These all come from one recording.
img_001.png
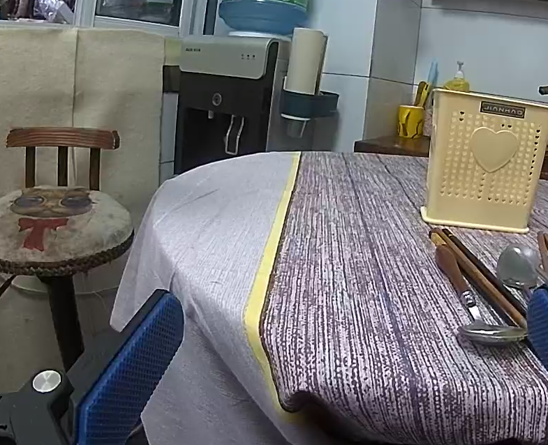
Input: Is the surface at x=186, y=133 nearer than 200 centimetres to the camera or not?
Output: Yes
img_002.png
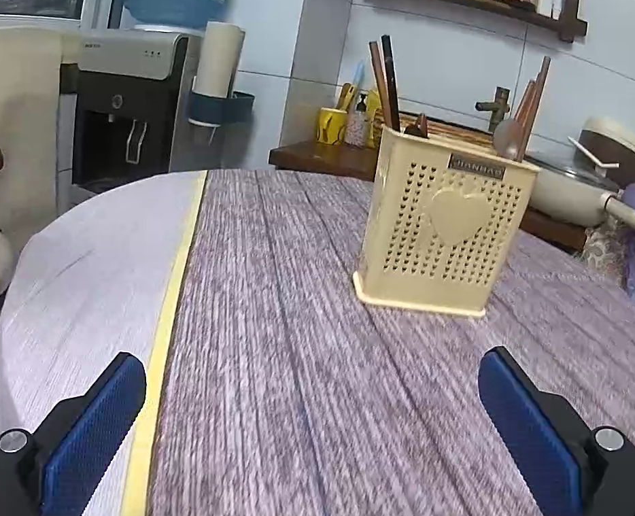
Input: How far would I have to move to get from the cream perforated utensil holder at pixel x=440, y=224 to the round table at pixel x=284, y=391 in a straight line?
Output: 19.0 centimetres
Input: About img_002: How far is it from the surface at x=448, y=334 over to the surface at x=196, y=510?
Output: 25.6 centimetres
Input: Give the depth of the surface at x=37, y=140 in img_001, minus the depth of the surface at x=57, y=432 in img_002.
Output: 73.4 centimetres
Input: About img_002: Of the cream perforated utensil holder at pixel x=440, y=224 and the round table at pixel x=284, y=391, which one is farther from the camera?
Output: The cream perforated utensil holder
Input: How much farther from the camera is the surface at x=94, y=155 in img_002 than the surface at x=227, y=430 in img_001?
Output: 62.9 centimetres
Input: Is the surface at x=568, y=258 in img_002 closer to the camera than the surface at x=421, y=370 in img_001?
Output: No
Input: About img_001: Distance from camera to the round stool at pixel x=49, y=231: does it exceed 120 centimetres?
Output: No
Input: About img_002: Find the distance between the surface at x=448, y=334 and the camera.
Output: 34.8 centimetres
